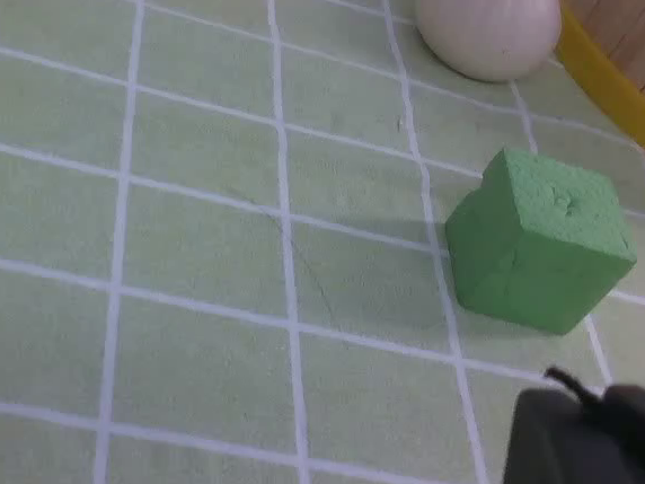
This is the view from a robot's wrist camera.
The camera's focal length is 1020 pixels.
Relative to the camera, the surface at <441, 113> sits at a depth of 36 cm.
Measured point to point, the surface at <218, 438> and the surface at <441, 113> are 16 cm apart.
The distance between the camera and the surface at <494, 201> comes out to 29 cm.
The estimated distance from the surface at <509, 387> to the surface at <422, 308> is 3 cm.
